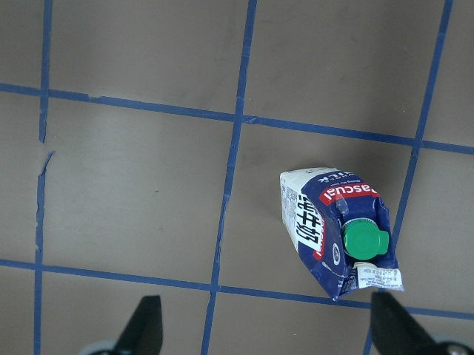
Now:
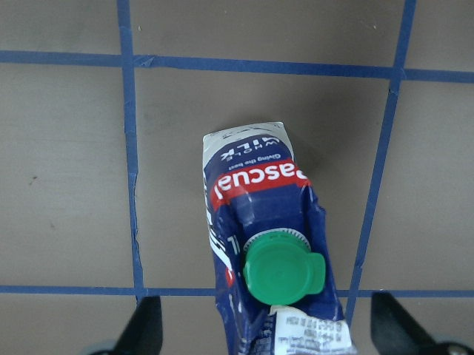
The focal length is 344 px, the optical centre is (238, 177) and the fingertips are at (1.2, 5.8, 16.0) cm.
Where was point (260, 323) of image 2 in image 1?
[349, 271]
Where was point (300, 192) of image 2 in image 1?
[374, 200]
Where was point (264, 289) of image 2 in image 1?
[355, 249]
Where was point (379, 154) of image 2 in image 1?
[402, 198]
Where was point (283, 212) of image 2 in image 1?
[365, 209]
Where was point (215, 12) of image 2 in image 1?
[300, 94]
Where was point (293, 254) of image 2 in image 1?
[372, 230]
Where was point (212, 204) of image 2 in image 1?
[325, 202]
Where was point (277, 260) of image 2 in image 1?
[363, 233]
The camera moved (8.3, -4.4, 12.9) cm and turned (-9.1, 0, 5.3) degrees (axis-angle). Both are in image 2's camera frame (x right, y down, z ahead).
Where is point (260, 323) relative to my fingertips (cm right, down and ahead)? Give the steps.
In image 1: (349, 271)
Lens distortion: small
Without the rotation = (349, 271) rotated by (9.1, 0, -5.3) degrees = (351, 204)
Shift in y = 204 − 323 = -119 px
Pixels from centre = 204 − 177 = 27 px
Depth = (focal length × move down − pixels from centre × move ahead) ÷ shift = (344 × (-4.4) − 27 × 12.9) ÷ (-119) = (-1513.6 − 348.3) ÷ (-119) = -1861.9 ÷ (-119) = 15.6 cm
Right of the camera = (x − centre x) × depth ÷ focal length = (260 − 238) × 15.6 ÷ 344 = 1.0 cm
Down from the camera = (y − centre y) × depth ÷ focal length = (323 − 177) × 15.6 ÷ 344 = 6.6 cm
From the fingertips = (right, down, depth) − fingertips = (1.0, 6.6, 15.6) − (1.2, 5.8, 16.0) = (-0.2, 0.8, -0.4) cm
If I closed now, would that point be between the fingertips? yes
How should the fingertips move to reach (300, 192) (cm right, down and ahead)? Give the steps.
In image 1: (374, 200)
Lens distortion: small
Without the rotation = (374, 200) rotated by (9.1, 0, -5.3) degrees = (374, 133)
Shift in x = 374 − 300 = 74 px
Pixels from centre = 374 − 238 = 136 px
Depth = (focal length × move right − pixels from centre × move ahead) ÷ shift = (344 × 8.3 − 136 × 12.9) ÷ 74 = (2855.2 − 1754.4) ÷ 74 = 1100.8 ÷ 74 = 14.9 cm
Right of the camera = (x − centre x) × depth ÷ focal length = (300 − 238) × 14.9 ÷ 344 = 2.7 cm
Down from the camera = (y − centre y) × depth ÷ focal length = (192 − 177) × 14.9 ÷ 344 = 0.6 cm
From the fingertips = (right, down, depth) − fingertips = (2.7, 0.6, 14.9) − (1.2, 5.8, 16.0) = (1.5, -5.2, -1.1) cm
If I closed now, would that point be between the fingertips? no
